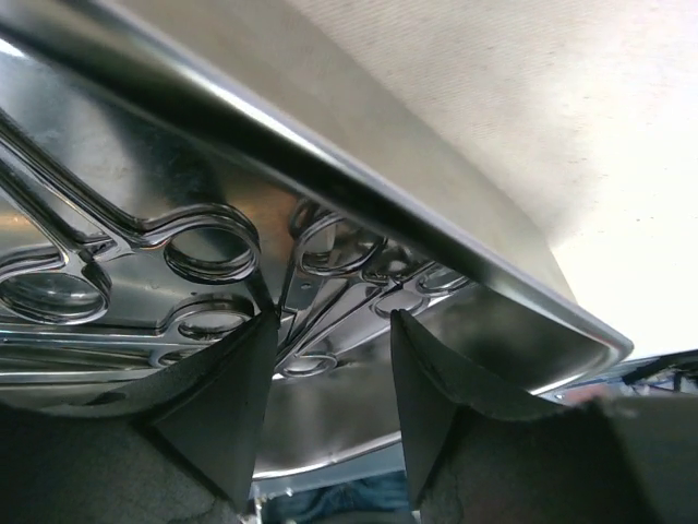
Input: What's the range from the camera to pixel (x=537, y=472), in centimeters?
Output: 4cm
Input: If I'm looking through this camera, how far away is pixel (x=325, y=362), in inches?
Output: 8in
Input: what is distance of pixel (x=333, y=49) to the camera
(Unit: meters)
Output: 0.07m
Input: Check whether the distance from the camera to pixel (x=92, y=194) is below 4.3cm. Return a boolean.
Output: False
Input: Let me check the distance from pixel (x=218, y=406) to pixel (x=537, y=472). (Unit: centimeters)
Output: 7cm
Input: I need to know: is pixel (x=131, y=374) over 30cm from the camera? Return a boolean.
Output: False
